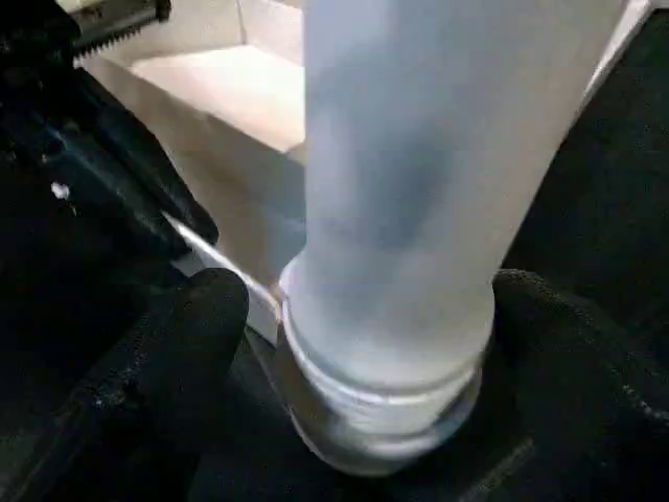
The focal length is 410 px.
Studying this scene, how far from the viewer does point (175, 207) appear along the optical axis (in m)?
0.140

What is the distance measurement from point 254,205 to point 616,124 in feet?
0.721

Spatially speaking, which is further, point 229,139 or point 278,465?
point 229,139

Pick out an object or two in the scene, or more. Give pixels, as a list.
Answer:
- upright leg [397, 209]

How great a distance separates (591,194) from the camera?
20.4 cm

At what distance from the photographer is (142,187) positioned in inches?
5.46

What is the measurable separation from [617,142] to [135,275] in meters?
0.259

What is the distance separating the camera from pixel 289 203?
19.2 cm

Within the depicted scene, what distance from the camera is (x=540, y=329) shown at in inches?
2.98

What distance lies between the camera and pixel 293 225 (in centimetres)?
18.8

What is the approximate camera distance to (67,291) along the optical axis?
0.492 feet

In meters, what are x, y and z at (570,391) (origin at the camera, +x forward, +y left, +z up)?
(0.069, -0.039, -0.023)

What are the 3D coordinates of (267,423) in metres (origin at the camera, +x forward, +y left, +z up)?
(0.125, 0.021, -0.051)

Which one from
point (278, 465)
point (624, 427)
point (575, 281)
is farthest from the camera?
point (575, 281)

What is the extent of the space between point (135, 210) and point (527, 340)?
0.120 m

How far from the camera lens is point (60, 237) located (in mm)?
166

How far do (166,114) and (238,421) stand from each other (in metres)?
0.161

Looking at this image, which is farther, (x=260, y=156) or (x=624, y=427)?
(x=260, y=156)
